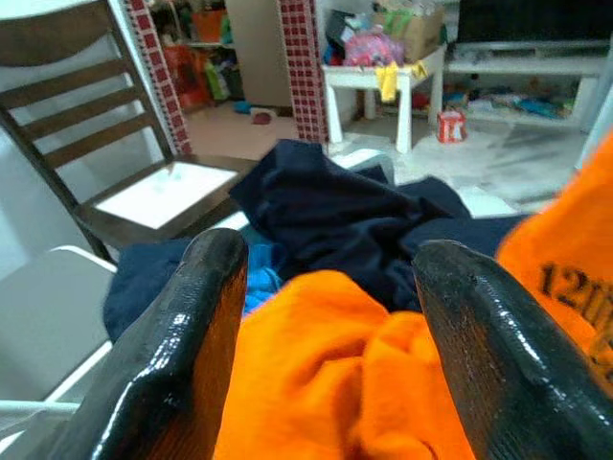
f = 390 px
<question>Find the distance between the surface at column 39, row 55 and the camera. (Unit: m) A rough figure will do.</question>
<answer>0.94 m</answer>
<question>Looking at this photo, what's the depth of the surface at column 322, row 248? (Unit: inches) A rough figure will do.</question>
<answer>14 in</answer>
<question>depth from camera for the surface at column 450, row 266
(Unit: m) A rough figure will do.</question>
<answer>0.09 m</answer>
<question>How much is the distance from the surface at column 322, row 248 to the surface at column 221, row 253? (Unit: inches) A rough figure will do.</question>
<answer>11 in</answer>
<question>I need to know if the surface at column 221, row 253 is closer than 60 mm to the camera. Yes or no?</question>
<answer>no</answer>
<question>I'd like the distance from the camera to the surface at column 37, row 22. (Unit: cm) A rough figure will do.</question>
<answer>93 cm</answer>
